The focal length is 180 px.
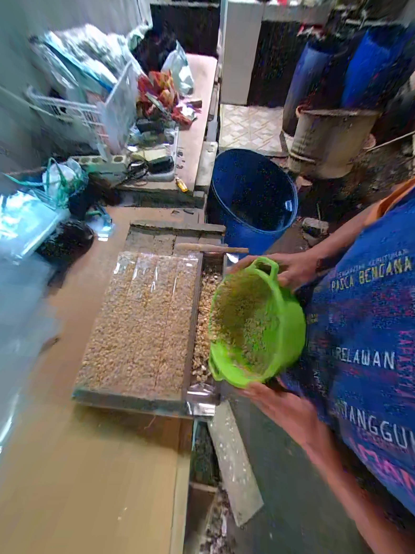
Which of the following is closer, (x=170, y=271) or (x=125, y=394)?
(x=125, y=394)

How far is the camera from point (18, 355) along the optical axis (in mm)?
513

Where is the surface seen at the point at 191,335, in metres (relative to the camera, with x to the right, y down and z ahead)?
(-0.042, 0.151, 0.472)

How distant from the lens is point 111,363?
0.445 m

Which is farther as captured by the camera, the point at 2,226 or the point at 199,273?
the point at 2,226

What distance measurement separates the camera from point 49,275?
591 millimetres

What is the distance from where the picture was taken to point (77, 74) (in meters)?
0.696

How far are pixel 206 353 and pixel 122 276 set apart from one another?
1.065 ft

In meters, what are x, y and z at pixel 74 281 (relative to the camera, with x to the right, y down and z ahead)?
(-0.451, 0.017, 0.620)

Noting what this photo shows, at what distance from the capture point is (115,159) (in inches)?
29.29

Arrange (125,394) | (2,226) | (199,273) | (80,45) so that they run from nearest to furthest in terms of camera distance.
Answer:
1. (125,394)
2. (199,273)
3. (2,226)
4. (80,45)

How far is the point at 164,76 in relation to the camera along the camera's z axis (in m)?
0.835

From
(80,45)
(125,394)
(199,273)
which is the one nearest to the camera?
(125,394)

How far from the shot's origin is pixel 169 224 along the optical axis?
25.39 inches

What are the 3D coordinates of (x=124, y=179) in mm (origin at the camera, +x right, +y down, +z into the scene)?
(-354, -414, 776)

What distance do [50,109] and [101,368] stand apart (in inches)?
36.18

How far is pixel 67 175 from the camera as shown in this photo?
0.633 metres

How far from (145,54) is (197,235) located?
1.294 metres

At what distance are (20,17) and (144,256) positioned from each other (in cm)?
88.6

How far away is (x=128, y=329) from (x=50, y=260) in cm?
37.5

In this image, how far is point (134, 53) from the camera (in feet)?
3.501

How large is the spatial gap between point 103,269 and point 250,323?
1.752ft

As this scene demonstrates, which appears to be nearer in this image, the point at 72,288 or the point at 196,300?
the point at 196,300
